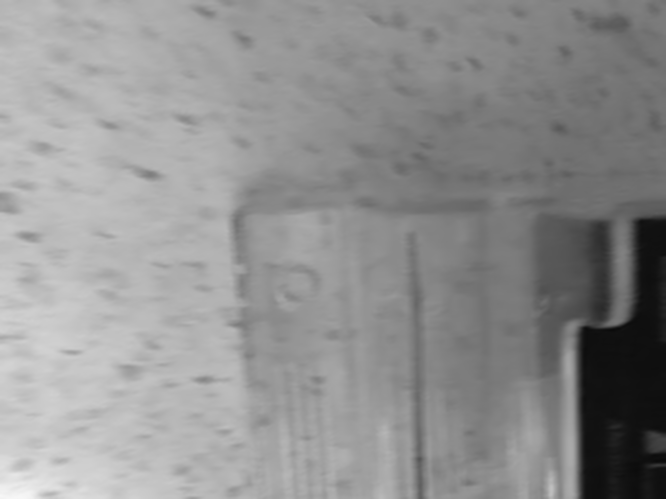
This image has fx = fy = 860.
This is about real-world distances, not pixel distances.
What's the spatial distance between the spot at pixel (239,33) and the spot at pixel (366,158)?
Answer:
~33 mm.
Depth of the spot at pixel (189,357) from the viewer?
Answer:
~173 mm.
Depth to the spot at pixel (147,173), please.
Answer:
~169 mm.
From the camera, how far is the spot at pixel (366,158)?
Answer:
~167 mm.
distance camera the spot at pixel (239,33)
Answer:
~165 mm.
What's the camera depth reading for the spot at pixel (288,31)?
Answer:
~165 mm.
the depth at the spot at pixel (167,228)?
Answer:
~170 mm.
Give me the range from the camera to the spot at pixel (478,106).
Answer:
~164 mm.
